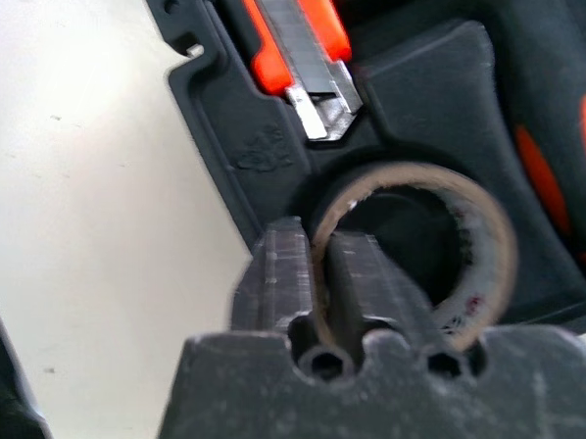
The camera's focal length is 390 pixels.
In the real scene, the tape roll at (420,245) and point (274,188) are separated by 4 cm, point to point.
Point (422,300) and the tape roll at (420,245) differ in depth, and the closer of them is point (422,300).
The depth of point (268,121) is 10 cm.
